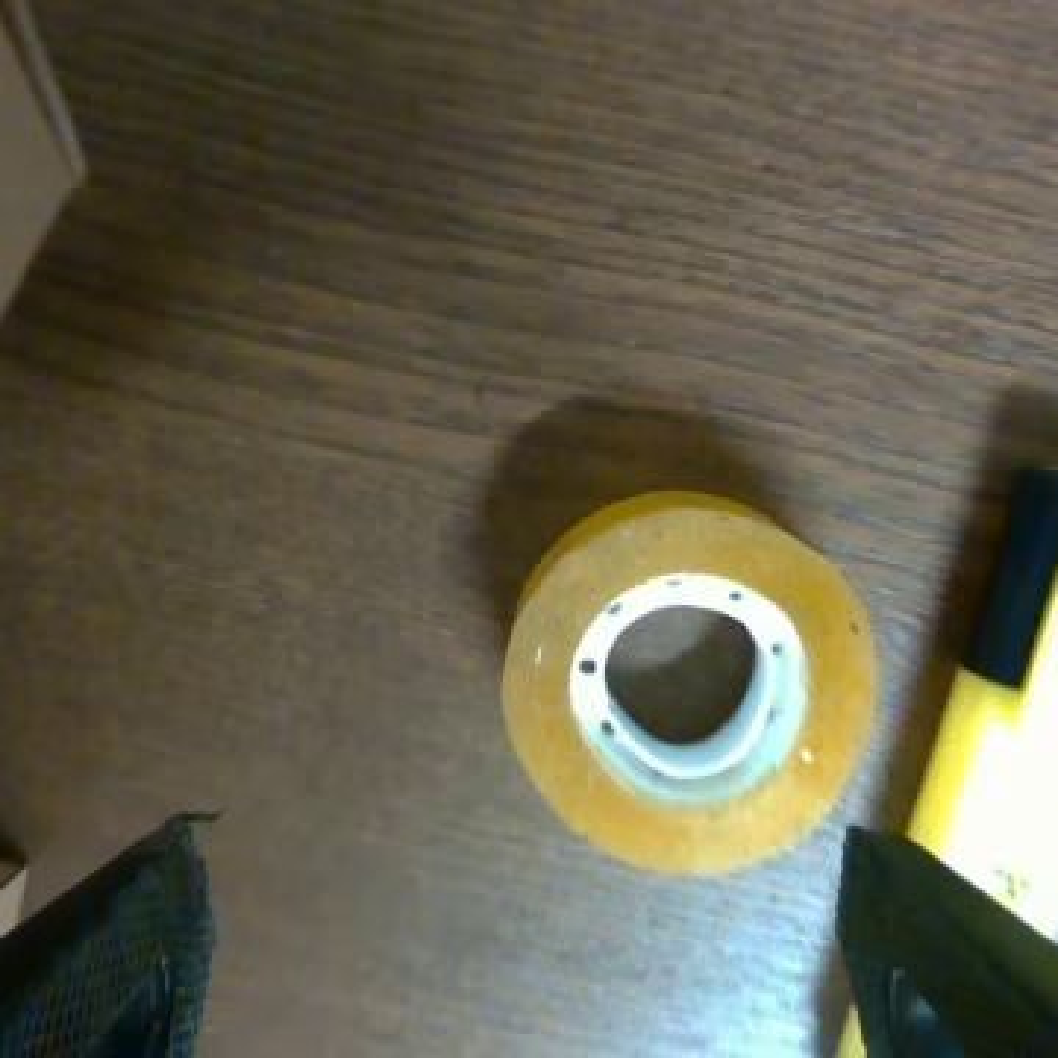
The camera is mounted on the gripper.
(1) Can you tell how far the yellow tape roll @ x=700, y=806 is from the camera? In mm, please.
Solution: 145 millimetres
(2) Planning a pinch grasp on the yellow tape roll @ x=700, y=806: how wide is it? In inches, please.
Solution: 2.2 inches
